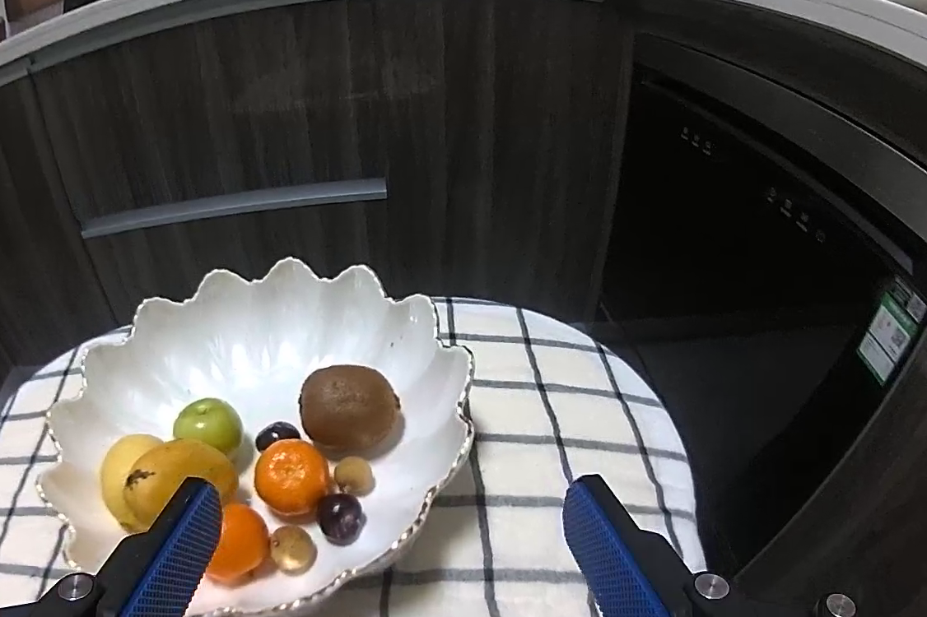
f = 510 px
Input: A person faces the camera. To push the kiwi toward the green apple, which way should they slide it, their left or right?
Output: right
Input: If a push sent the kiwi sliding toward the green apple, which direction would it head from the camera's viewpoint, right or left?
Output: left
Input: Scanning the photo from its left edge to its right, does the centre come after or before the white scalloped bowl at (253, 336)?
Output: after
